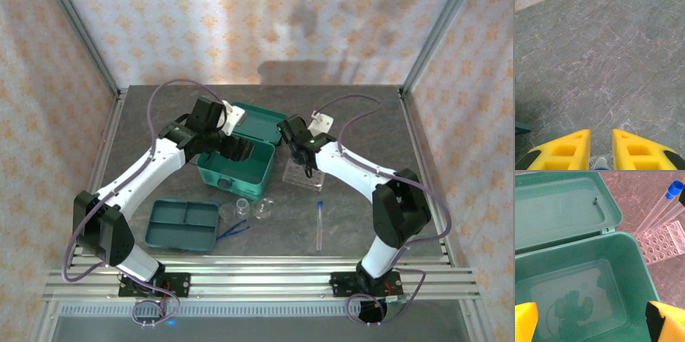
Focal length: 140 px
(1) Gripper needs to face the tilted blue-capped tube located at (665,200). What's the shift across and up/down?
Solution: The move is 107 mm right and 59 mm up.
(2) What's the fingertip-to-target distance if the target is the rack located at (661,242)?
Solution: About 301 mm from the rack located at (661,242).
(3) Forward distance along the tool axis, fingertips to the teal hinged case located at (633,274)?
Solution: 114 mm from the fingertips.
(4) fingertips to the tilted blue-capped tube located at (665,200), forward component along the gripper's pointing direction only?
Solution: 148 mm.
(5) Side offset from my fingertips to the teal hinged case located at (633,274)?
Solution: 66 mm right, roughly.
